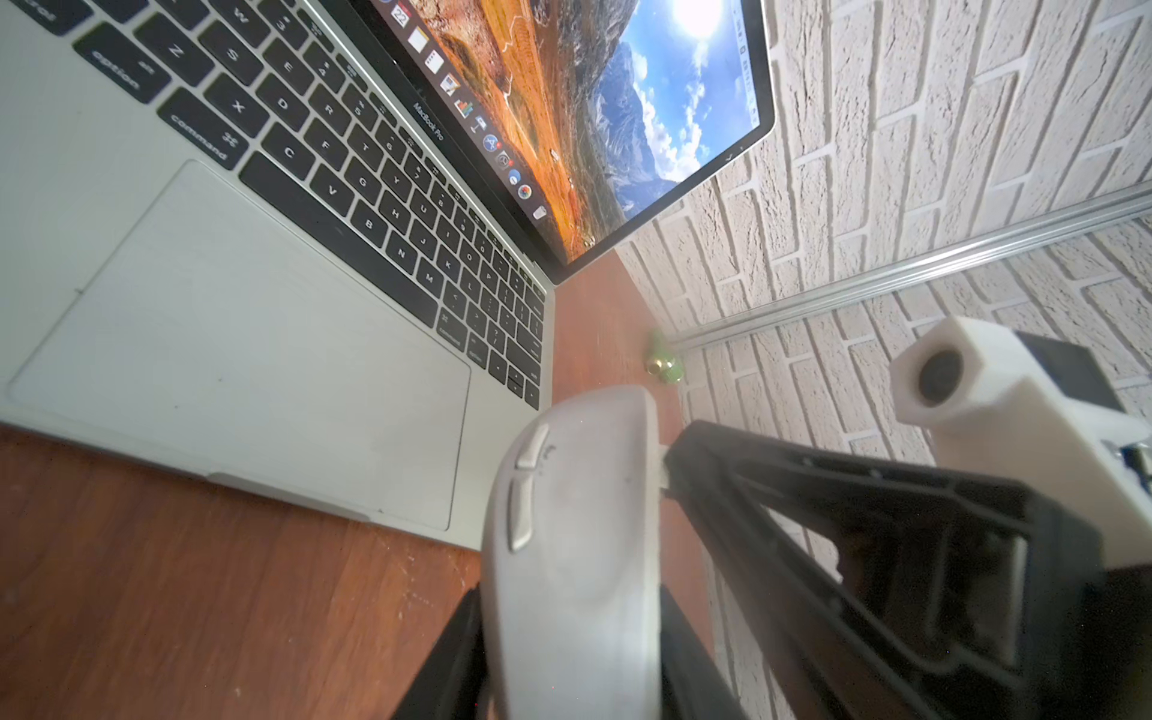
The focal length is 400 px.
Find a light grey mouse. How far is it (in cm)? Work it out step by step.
Pixel: (581, 530)
Endpoints: (482, 552), (659, 553)
Size in pixels = √((659 − 482)² + (553 − 552)²) = 177 px
True size ≈ 3.3 cm
Depth = focal length × true size / size in pixels = 400 × 3.3 / 177 = 7.5 cm
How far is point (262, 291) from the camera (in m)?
0.146
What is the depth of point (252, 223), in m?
0.149
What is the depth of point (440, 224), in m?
0.243
